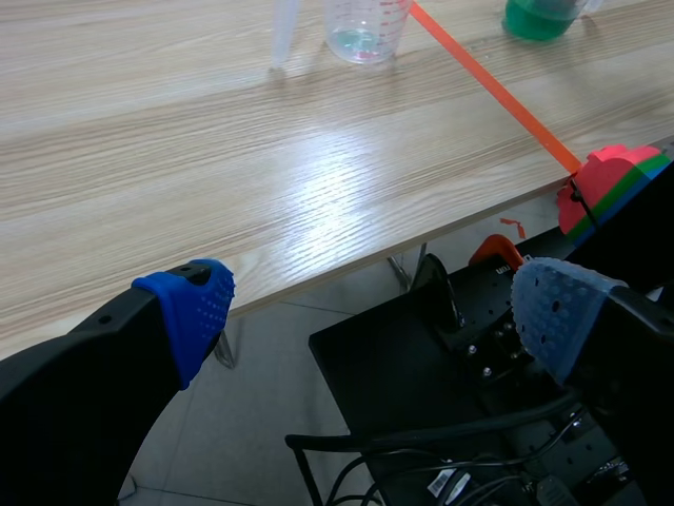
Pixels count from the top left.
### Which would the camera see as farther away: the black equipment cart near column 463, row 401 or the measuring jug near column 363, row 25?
black equipment cart

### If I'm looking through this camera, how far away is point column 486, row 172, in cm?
35.0

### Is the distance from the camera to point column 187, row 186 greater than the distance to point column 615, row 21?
No

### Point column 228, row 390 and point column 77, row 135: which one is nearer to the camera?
point column 77, row 135

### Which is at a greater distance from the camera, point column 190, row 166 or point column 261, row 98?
point column 261, row 98

